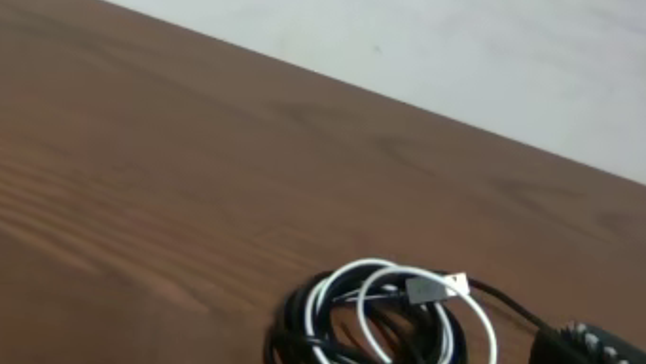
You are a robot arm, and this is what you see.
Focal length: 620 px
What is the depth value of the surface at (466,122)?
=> 617 millimeters from the camera.
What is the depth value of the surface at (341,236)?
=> 413 millimeters from the camera.
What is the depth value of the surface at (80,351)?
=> 276 millimeters from the camera.
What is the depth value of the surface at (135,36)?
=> 548 millimeters from the camera.
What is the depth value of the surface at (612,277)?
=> 480 millimeters from the camera.
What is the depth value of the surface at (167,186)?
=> 392 millimeters from the camera.
